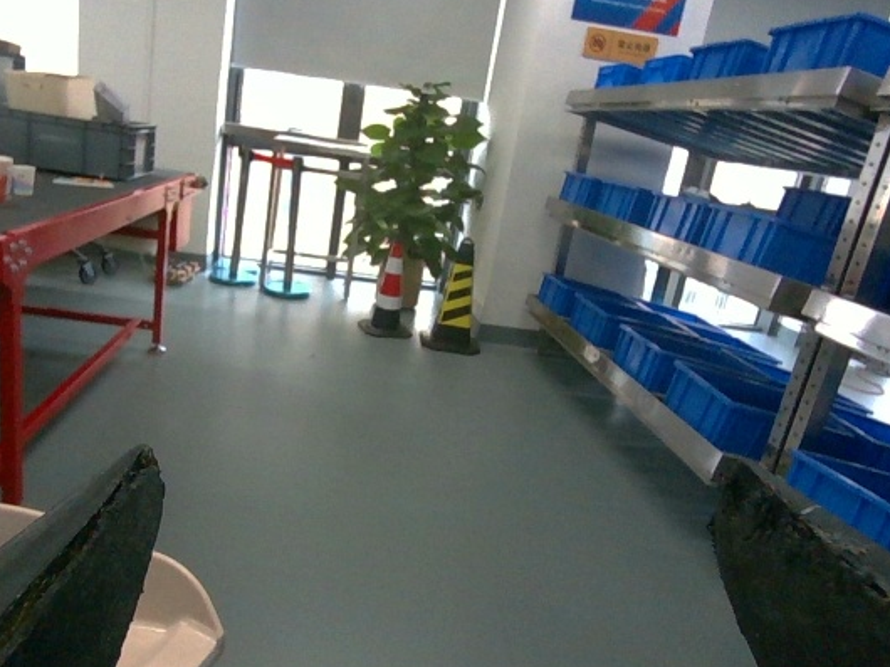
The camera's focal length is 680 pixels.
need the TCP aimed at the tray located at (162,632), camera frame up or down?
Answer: down
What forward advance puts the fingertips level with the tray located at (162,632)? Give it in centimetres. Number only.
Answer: 11.5
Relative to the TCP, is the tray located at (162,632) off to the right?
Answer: No.
